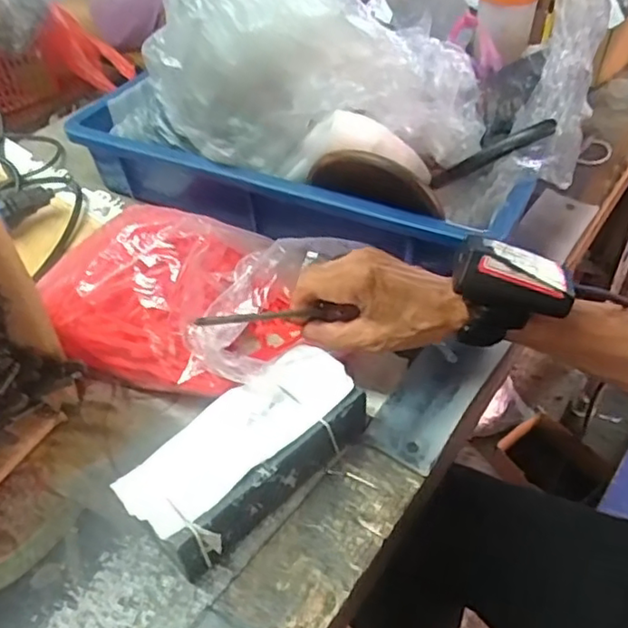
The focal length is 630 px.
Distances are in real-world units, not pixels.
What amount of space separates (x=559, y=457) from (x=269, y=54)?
89.9cm

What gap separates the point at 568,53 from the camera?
0.563 m

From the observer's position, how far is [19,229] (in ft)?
1.962

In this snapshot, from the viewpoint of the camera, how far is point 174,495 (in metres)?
0.363

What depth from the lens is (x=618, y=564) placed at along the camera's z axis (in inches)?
18.30

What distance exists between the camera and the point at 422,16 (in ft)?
2.374

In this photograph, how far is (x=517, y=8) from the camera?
70.9cm

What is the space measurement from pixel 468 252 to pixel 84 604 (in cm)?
30.1

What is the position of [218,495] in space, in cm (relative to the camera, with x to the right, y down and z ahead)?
(-5.4, 10.4, 36.1)

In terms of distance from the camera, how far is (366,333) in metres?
0.405

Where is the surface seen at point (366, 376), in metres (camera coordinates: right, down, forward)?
(0.040, 0.048, 0.480)

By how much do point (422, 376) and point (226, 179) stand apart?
0.231 meters

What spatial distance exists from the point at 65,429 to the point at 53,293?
0.102 metres

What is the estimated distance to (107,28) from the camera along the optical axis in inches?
48.49

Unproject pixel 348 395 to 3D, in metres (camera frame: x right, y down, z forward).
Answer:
(0.022, 0.052, 0.405)

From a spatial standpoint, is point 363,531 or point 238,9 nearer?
point 363,531

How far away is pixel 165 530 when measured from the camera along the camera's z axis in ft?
1.144

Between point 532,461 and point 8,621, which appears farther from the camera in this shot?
point 532,461

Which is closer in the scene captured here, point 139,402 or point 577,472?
point 139,402

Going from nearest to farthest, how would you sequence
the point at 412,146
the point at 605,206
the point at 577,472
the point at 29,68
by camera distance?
the point at 412,146 < the point at 605,206 < the point at 29,68 < the point at 577,472

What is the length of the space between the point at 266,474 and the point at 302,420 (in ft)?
0.135

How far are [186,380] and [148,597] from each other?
0.140 m

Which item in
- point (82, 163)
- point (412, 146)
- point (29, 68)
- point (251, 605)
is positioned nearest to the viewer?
point (251, 605)
